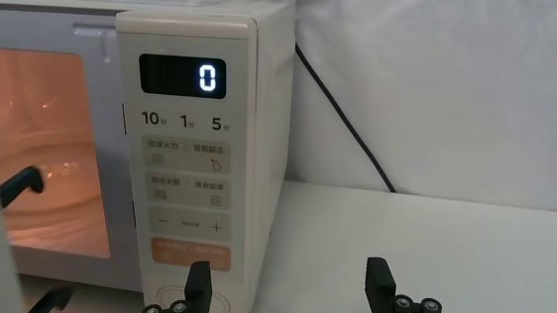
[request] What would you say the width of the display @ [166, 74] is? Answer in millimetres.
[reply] About 23 mm.
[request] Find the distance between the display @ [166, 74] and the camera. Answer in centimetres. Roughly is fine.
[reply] About 23 cm.
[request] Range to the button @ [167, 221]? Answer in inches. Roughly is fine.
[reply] About 11 in.
